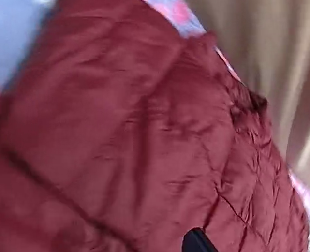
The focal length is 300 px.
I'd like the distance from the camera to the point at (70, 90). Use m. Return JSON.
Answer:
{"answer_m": 0.186}
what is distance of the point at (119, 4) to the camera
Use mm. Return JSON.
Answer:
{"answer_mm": 251}
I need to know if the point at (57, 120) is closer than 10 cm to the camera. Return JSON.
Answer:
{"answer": false}
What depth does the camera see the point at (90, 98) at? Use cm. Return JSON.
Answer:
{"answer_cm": 19.4}
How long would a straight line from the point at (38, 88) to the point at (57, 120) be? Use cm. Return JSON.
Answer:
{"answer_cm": 2.4}
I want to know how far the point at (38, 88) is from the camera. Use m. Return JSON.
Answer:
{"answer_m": 0.172}
